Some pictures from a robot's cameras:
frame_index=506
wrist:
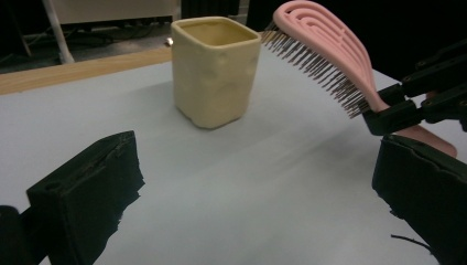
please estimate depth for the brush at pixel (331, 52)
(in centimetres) 17.3
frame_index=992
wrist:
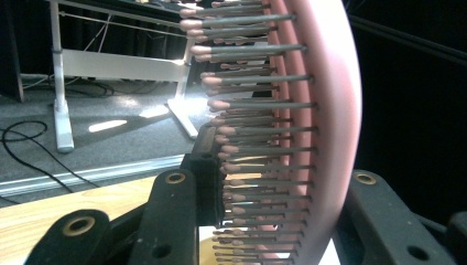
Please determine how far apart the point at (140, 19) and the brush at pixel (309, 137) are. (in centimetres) 102.4
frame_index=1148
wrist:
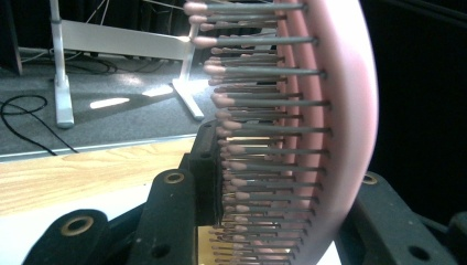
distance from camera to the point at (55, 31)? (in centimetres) 118.5
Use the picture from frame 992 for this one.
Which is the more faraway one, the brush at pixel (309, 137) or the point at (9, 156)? point at (9, 156)
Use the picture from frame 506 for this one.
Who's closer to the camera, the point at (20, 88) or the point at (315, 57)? point at (315, 57)
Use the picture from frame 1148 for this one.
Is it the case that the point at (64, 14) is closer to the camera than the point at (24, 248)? no
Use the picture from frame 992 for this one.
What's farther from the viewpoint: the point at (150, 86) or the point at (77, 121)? point at (150, 86)
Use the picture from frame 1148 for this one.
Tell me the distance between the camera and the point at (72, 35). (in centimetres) 126.0
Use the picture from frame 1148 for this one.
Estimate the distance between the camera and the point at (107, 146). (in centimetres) 116.6
